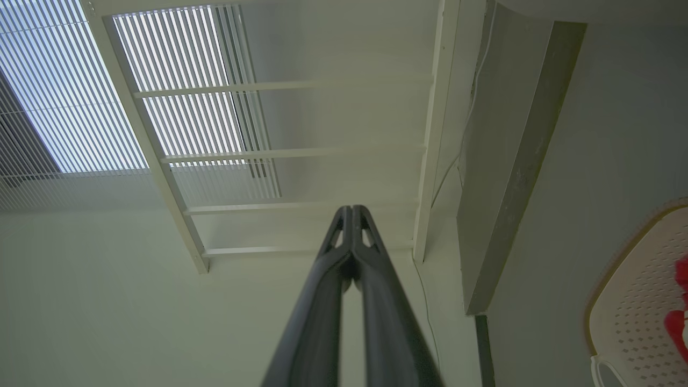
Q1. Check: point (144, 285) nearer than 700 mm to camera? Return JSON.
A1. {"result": false}

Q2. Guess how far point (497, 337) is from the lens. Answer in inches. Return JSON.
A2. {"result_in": 35.4}

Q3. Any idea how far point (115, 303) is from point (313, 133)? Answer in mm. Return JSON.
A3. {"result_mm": 1061}

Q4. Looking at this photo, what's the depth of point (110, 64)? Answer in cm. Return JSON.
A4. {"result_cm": 64.7}

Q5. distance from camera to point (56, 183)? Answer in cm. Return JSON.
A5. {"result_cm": 113.8}

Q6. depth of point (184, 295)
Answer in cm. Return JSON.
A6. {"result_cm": 103.3}

